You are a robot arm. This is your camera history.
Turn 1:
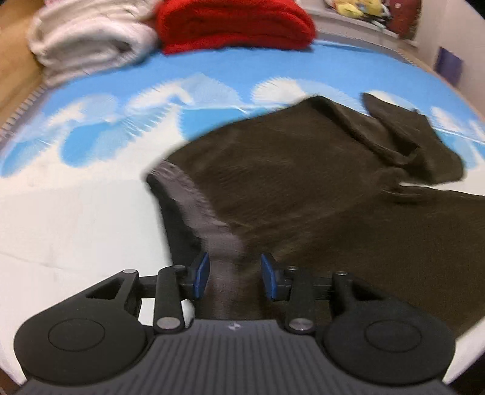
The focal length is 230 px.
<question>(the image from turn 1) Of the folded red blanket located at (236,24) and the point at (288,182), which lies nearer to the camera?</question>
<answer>Of the two, the folded red blanket located at (236,24) and the point at (288,182), the one nearest the camera is the point at (288,182).</answer>
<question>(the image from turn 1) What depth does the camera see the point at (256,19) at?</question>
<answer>Looking through the camera, the point at (256,19) is about 589 mm away.</answer>
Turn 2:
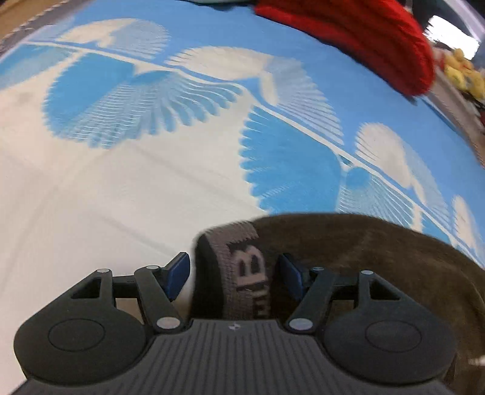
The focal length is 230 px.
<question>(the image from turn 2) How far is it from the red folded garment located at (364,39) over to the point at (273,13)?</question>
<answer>The point at (273,13) lies at a distance from the red folded garment located at (364,39) of about 248 mm.</answer>
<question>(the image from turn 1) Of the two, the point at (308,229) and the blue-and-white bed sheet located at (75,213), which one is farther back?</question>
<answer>Of the point at (308,229) and the blue-and-white bed sheet located at (75,213), the more distant from the viewpoint is the blue-and-white bed sheet located at (75,213).</answer>
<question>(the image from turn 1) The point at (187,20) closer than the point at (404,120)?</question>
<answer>No.</answer>
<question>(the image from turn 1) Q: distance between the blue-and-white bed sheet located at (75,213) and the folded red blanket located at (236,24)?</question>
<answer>Going straight from the blue-and-white bed sheet located at (75,213) to the folded red blanket located at (236,24) covers 747 mm.</answer>
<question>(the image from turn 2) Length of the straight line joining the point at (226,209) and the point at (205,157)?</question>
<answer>As the crow flies, the point at (226,209) to the point at (205,157) is 59 mm.</answer>
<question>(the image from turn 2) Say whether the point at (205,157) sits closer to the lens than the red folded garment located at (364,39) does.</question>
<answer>Yes.</answer>
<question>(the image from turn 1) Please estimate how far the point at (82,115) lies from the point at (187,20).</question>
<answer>As the crow flies, the point at (82,115) to the point at (187,20) is 464 mm.</answer>
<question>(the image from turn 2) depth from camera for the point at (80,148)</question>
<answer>Measured from the camera, the point at (80,148) is 198 mm away.</answer>
